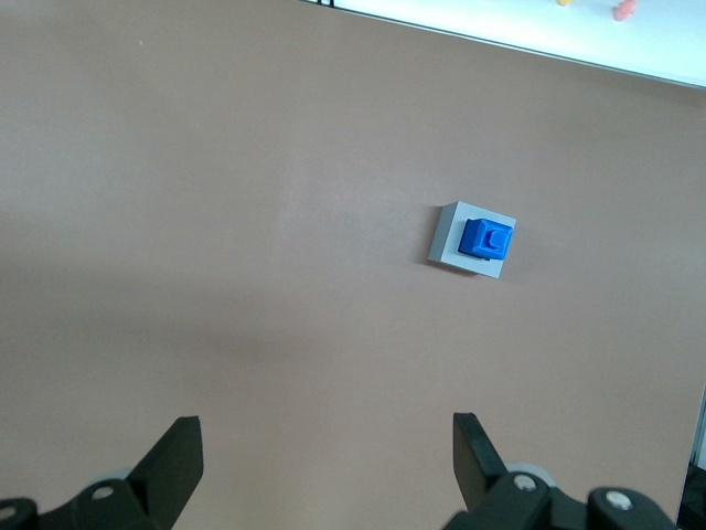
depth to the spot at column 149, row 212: 25.7 inches
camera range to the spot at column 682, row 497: 29.4 inches
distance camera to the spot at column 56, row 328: 25.5 inches
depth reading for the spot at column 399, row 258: 27.1 inches
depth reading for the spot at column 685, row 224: 28.7 inches
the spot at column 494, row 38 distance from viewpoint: 27.0 inches
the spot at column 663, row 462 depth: 29.3 inches
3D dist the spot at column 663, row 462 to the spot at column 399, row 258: 23.4 inches
